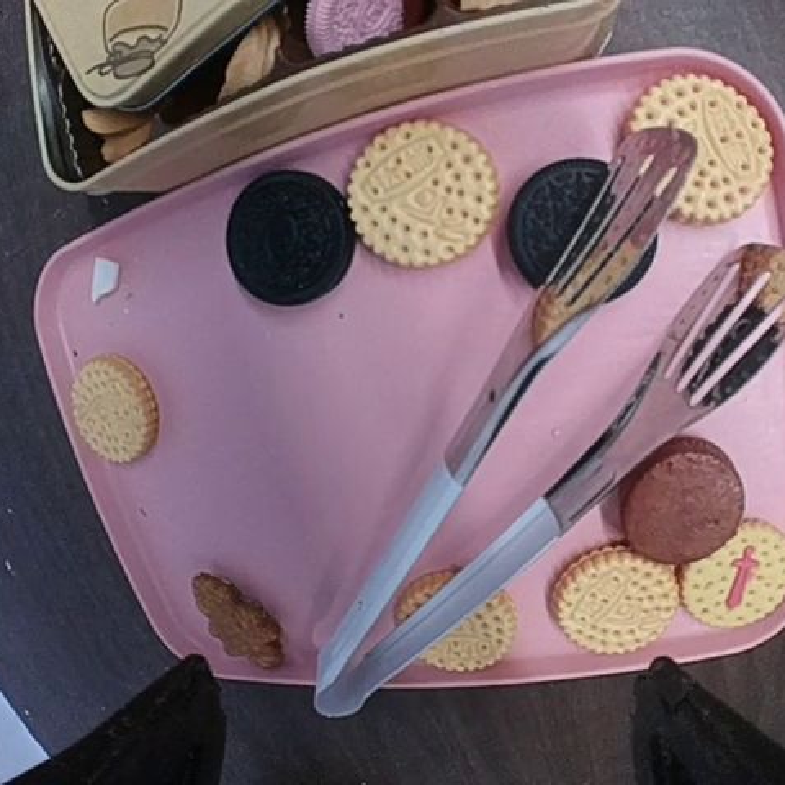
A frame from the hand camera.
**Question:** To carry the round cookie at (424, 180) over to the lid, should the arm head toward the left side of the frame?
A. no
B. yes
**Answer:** B

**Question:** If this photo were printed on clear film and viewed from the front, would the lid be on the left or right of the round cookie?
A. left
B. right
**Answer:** A

